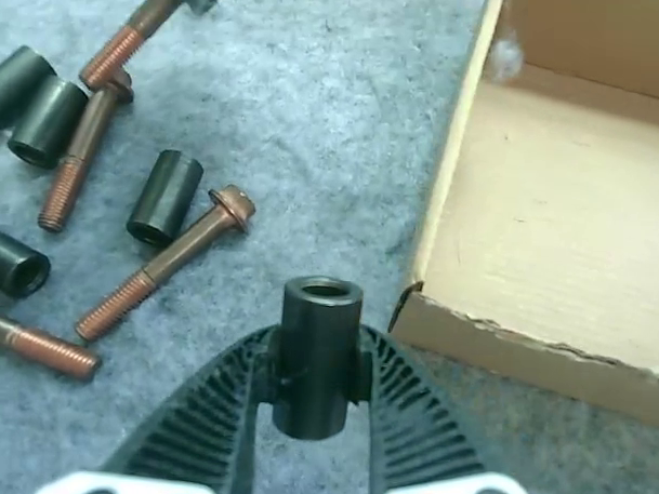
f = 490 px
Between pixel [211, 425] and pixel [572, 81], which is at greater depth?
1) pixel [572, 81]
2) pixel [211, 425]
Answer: 1)
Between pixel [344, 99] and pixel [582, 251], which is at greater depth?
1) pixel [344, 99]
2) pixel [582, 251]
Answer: 1)
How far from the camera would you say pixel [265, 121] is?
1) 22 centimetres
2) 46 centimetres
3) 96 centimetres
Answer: 1)
